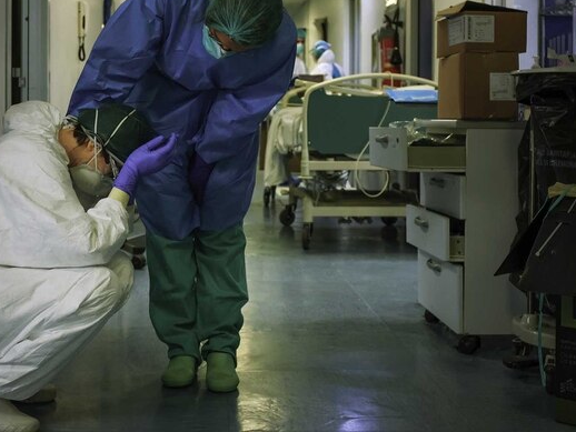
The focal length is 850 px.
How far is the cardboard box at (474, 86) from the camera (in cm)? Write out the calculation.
Endpoints: (438, 67), (518, 67)
Real size ≈ 27.2 cm
Size in the image = 518 - 438 = 80 px
Distance = focal length · real size / size in the image = 850 · 27.2 / 80 = 289.0 cm
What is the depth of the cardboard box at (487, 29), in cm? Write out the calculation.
Endpoints: (436, 30), (527, 25)
Real size ≈ 31.1 cm
Size in the image = √((527 - 436)² + (30 - 25)²) = 91 px
Distance = focal length · real size / size in the image = 850 · 31.1 / 91 = 290.5 cm
